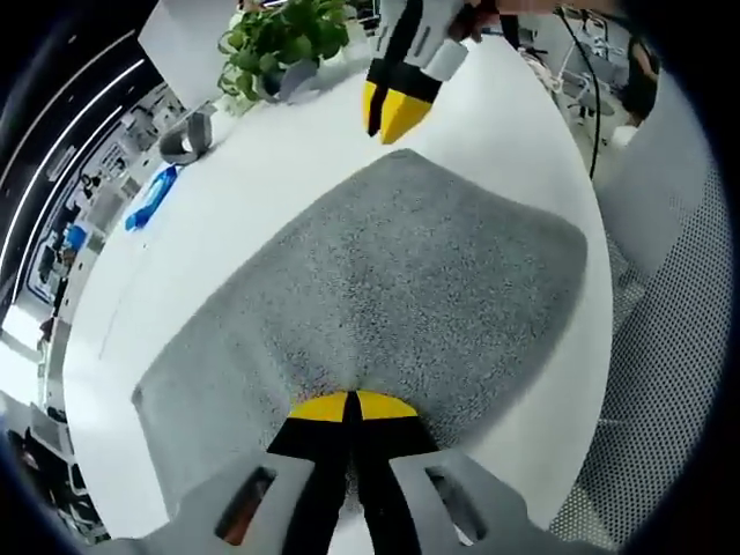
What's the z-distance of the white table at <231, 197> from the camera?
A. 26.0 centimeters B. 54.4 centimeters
A
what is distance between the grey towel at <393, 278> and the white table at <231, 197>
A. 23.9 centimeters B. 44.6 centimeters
A
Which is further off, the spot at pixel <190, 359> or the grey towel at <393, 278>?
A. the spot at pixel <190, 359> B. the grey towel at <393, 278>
A
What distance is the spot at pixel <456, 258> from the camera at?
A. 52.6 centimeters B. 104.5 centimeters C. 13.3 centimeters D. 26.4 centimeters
C
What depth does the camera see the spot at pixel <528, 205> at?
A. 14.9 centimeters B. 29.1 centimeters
A
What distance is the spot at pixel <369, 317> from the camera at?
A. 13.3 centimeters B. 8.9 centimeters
A
